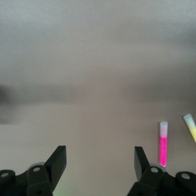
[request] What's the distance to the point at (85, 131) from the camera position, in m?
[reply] 0.355m.
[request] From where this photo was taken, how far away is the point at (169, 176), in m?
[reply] 0.112m.
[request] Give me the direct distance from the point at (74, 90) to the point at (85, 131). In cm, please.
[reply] 10.2cm.
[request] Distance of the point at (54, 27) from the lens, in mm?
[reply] 262mm.
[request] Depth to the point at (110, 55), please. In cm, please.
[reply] 27.8cm.
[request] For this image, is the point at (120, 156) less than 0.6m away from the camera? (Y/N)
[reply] Y.
